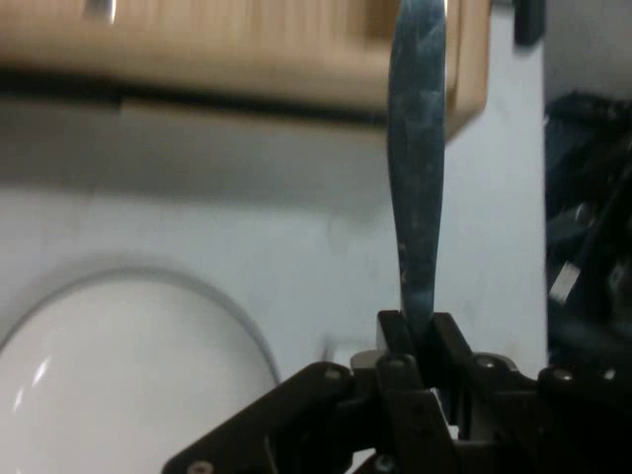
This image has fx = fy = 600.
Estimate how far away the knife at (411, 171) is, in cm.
16.4
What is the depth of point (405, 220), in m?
0.170
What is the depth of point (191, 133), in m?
0.413
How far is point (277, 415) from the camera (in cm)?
11.7
